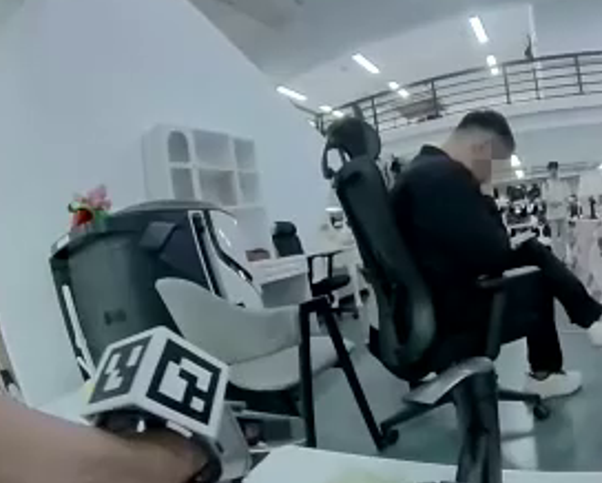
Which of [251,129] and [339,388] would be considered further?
[251,129]

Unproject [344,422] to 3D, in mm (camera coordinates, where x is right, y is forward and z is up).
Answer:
(146, 1339, -783)

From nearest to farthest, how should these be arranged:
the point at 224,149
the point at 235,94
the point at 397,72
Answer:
the point at 224,149 → the point at 235,94 → the point at 397,72

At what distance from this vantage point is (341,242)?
415.6 cm

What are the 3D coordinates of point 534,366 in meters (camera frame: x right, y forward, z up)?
(0.936, 1.066, -0.499)

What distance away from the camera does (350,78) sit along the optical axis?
21.202 feet

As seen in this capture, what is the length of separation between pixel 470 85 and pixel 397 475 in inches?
249.93

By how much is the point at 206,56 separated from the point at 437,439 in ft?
11.666

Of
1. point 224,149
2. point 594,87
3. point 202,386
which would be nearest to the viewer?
point 202,386

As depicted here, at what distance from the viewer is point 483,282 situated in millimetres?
836

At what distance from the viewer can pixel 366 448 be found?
1095 millimetres

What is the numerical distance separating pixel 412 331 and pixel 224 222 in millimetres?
955

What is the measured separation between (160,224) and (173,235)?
6.4 centimetres

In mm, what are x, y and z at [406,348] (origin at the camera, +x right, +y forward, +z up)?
(300, 926, -317)

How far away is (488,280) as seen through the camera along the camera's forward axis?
834mm

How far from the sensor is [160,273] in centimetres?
121.6

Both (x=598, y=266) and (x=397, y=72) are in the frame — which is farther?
(x=397, y=72)

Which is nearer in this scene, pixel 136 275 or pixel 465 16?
pixel 136 275

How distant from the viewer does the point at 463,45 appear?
524.3cm

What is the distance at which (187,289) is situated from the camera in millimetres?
901

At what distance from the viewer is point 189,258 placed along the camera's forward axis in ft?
4.316

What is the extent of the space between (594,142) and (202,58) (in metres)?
5.310
